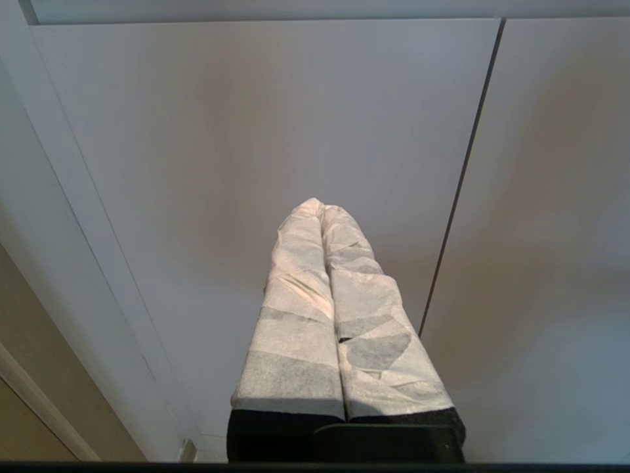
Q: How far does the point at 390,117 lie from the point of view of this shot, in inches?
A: 17.0 in
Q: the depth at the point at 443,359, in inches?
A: 26.4 in
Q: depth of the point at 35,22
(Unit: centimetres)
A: 40.3 cm
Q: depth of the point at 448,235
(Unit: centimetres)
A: 52.0 cm
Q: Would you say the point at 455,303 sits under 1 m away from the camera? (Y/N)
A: Y
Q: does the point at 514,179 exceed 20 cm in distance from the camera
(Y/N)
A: Y
